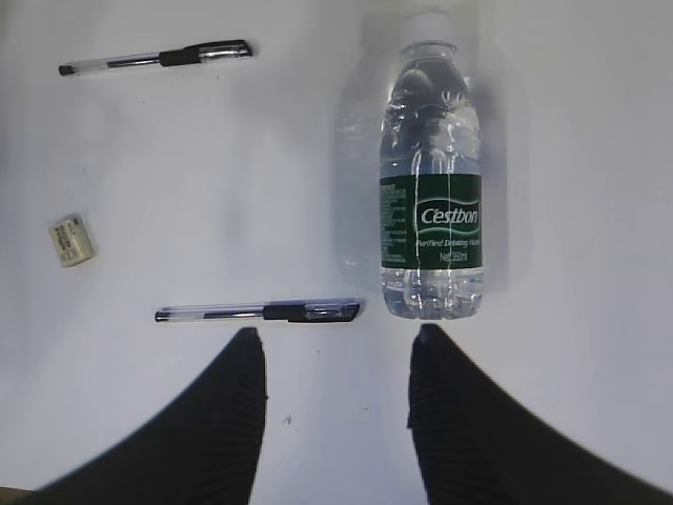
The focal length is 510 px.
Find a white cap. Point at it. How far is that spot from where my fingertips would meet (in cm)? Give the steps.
Where the fingertips would meet: pixel (333, 340), depth ≈ 12.1 cm
White cap: pixel (431, 26), depth ≈ 29.8 cm
Ahead = object depth − fingertip depth = 29.8 − 12.1 = 17.7 cm
Right of the fingertips ≈ 5.5 cm
Down from the fingertips ≈ -14.4 cm
Total distance = √(ahead² + right² + down²) = √(17.7² + 5.5² + (-14.4)²) = 23.5 cm
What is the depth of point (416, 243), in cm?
28.7
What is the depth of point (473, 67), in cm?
33.3
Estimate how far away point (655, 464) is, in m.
0.317
